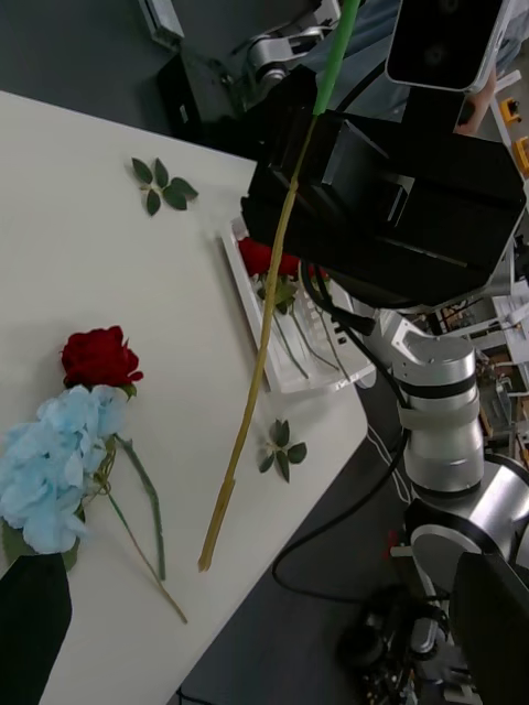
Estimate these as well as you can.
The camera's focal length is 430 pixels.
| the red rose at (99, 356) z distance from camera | 17.9 inches. |
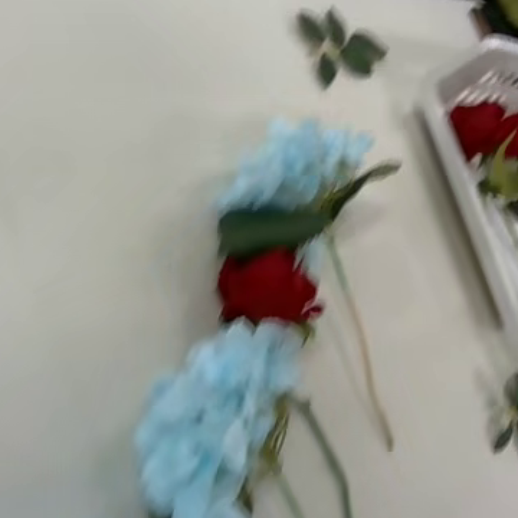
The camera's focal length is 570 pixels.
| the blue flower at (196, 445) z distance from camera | 13.8 inches. |
